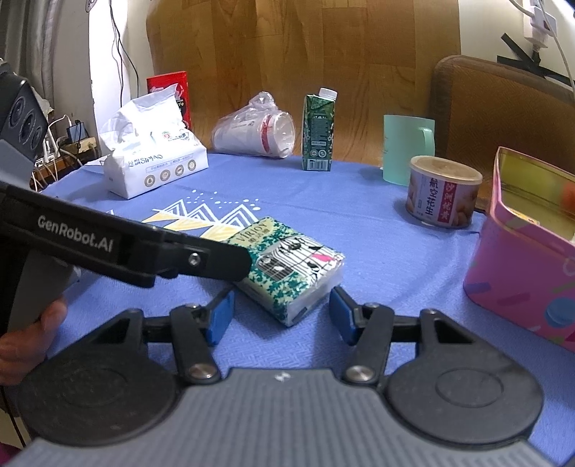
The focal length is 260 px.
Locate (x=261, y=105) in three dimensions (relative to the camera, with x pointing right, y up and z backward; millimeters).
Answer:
(-37, 252, -497)

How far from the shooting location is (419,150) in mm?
311

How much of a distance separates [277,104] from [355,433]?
23.15 inches

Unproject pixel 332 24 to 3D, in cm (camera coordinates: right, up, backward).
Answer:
(10.2, 39.8, -39.7)

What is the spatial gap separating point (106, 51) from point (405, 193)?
35.28 inches

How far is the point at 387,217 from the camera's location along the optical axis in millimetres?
255

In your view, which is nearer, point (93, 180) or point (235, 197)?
point (235, 197)

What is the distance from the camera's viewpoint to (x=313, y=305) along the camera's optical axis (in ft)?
0.51

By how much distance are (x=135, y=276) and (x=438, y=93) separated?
50.7 centimetres

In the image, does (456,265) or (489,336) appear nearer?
(489,336)

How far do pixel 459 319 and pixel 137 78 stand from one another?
37.11 inches

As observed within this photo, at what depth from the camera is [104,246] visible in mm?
68

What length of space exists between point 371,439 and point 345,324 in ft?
0.25

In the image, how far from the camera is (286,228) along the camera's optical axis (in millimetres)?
193

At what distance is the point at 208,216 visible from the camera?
27.4 cm

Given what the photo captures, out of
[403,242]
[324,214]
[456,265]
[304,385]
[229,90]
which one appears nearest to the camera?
[304,385]

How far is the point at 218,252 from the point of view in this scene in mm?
115

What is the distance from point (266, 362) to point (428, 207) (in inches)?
8.46

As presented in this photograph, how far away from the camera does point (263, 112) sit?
1.577 feet

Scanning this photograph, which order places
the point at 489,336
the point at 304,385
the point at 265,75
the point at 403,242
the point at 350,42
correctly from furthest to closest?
the point at 265,75 → the point at 350,42 → the point at 403,242 → the point at 489,336 → the point at 304,385

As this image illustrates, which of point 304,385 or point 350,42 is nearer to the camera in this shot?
point 304,385

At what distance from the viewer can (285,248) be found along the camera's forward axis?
0.568ft

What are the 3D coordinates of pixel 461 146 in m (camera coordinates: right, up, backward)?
(0.317, 0.148, -0.374)
